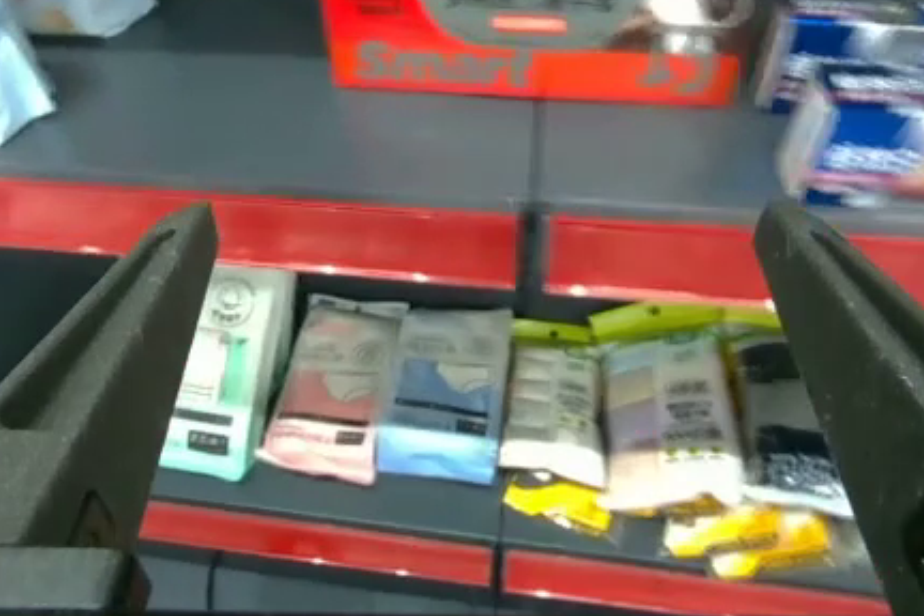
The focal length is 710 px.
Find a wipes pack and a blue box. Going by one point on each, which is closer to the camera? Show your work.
Wipes pack: at (441, 411), depth ≈ 70.1 cm
Blue box: at (907, 135), depth ≈ 31.7 cm
Compare the depths: 31.7 < 70.1
Answer: blue box
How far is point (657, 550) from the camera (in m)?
0.64
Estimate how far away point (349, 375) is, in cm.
73.8
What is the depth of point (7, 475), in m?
0.07
